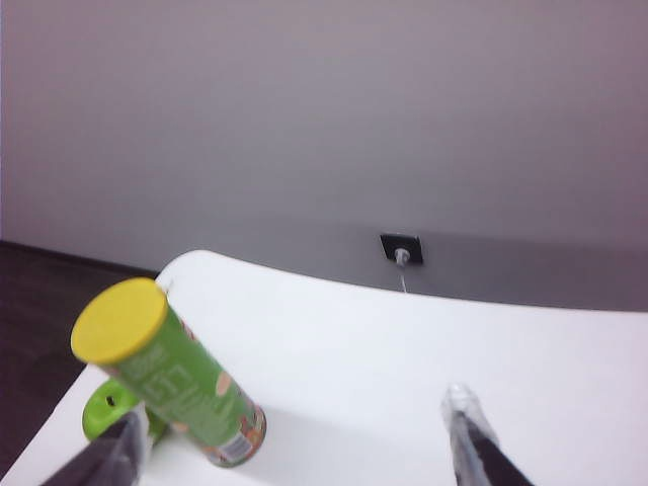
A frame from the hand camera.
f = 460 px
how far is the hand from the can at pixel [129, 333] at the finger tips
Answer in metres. 0.263 m
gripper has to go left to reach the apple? yep
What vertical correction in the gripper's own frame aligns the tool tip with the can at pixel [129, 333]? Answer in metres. down by 0.142 m
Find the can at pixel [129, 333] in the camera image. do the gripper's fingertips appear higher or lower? lower
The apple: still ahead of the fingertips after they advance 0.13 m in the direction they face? yep
